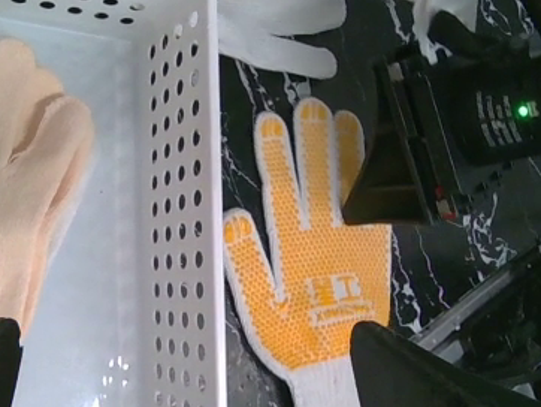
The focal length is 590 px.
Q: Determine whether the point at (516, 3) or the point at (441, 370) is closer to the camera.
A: the point at (441, 370)
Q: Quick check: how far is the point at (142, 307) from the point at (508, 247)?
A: ~34.2 centimeters
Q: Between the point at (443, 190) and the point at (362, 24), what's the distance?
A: ~18.1 centimeters
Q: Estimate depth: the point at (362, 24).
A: ~46.3 centimeters
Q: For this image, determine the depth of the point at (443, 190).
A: ~33.4 centimeters
